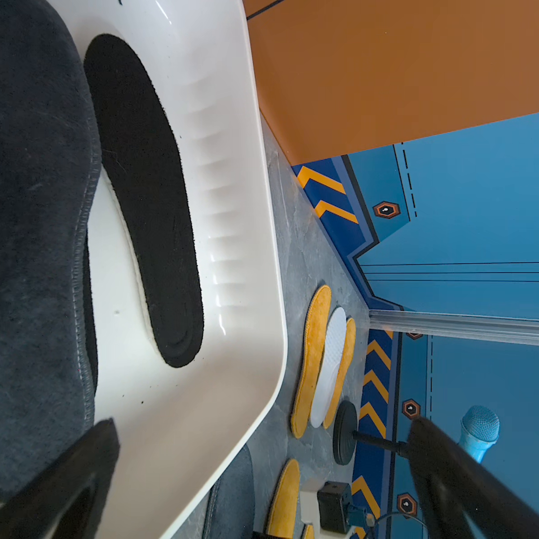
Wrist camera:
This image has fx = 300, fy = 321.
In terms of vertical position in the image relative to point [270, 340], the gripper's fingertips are further down.
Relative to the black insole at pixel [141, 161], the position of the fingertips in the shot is lower.
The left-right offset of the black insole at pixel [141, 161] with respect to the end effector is 0.094 m left.
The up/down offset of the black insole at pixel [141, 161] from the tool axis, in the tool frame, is 0.050 m up.
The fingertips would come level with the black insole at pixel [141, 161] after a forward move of 0.176 m.
